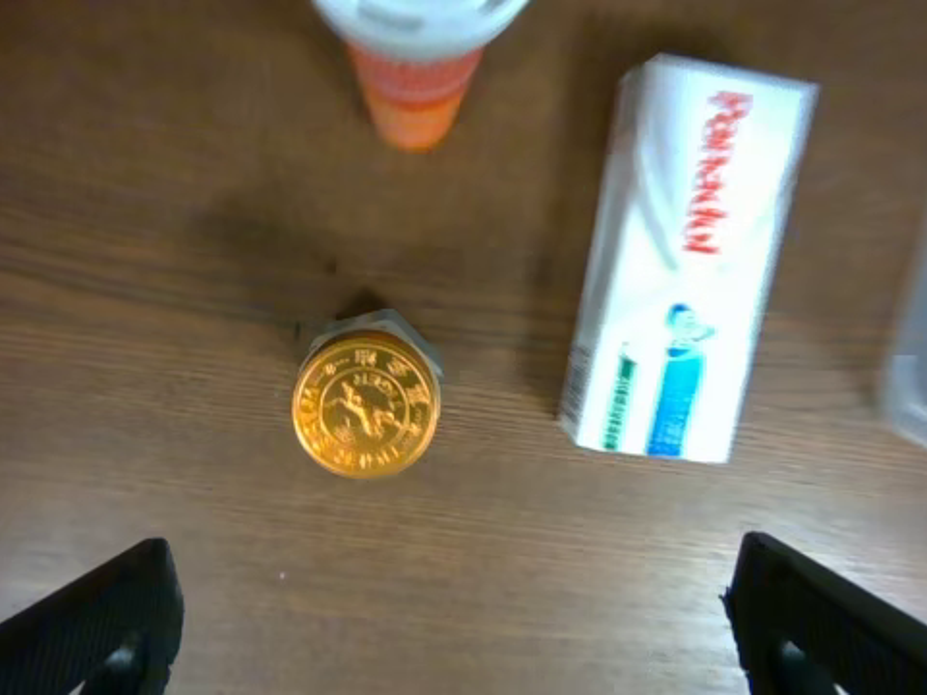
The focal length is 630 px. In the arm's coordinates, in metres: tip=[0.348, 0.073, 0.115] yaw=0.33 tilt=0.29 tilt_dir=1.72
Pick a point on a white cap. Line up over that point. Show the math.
White cap: pixel (414, 29)
Spot straight below the gripper: (442, 427)
Offset right in the image ≈ -0.006 m
Offset up in the image ≈ 0.074 m
Image right, in the arm's axes = (cos(yaw), sin(yaw)) = (cos(0.33), sin(0.33)) = (0.946, 0.324)
Image up, in the arm's axes = (-sin(yaw), cos(yaw)) = (-0.324, 0.946)
Move = offset right × image right + offset up × image up = -0.006 × (0.946, 0.324) + 0.074 × (-0.324, 0.946) = (-0.030, 0.068) m
New position = tip + move = (0.348, 0.073) + (-0.030, 0.068) = (0.318, 0.141) m
Length of the move = √((-0.030)² + 0.068²) = 0.074 m
Lined up before moving (within 0.02 m)? 0.074 ≥ 0.02, so no
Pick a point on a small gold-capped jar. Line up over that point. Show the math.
Small gold-capped jar: pixel (367, 394)
Spot straight below the gripper: (442, 427)
Offset right in the image ≈ -0.020 m
Offset up in the image ≈ 0.010 m
Image right, in the arm's axes = (cos(yaw), sin(yaw)) = (cos(0.33), sin(0.33)) = (0.946, 0.324)
Image up, in the arm's axes = (-sin(yaw), cos(yaw)) = (-0.324, 0.946)
Move = offset right × image right + offset up × image up = -0.020 × (0.946, 0.324) + 0.010 × (-0.324, 0.946) = (-0.022, 0.003) m
New position = tip + move = (0.348, 0.073) + (-0.022, 0.003) = (0.326, 0.076) m
Length of the move = √((-0.022)² + 0.003²) = 0.022 m
Lined up before moving (within 0.02 m)? 0.022 ≥ 0.02, so no
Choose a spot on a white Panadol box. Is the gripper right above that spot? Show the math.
White Panadol box: pixel (711, 124)
Spot straight below the gripper: (442, 427)
Offset right in the image ≈ 0.079 m
Offset up in the image ≈ 0.085 m
Image right, in the arm's axes = (cos(yaw), sin(yaw)) = (cos(0.33), sin(0.33)) = (0.946, 0.324)
Image up, in the arm's axes = (-sin(yaw), cos(yaw)) = (-0.324, 0.946)
Move = offset right × image right + offset up × image up = 0.079 × (0.946, 0.324) + 0.085 × (-0.324, 0.946) = (0.047, 0.106) m
New position = tip + move = (0.348, 0.073) + (0.047, 0.106) = (0.395, 0.179) m
Length of the move = √(0.047² + 0.106²) = 0.116 m
Lined up (within 0.02 m)? 0.116 ≥ 0.02, so no
